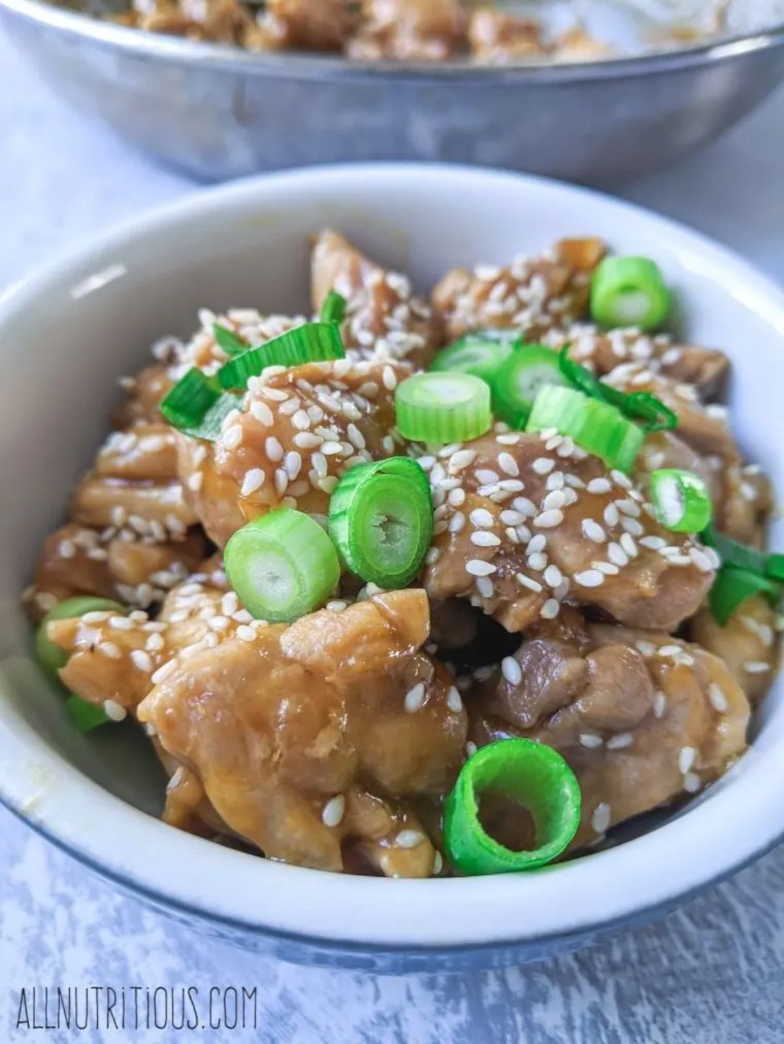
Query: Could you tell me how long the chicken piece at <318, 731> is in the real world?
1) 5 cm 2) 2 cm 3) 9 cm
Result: 1
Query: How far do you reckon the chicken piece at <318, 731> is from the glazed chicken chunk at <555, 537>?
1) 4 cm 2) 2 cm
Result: 1
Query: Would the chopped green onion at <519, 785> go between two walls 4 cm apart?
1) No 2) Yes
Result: 2
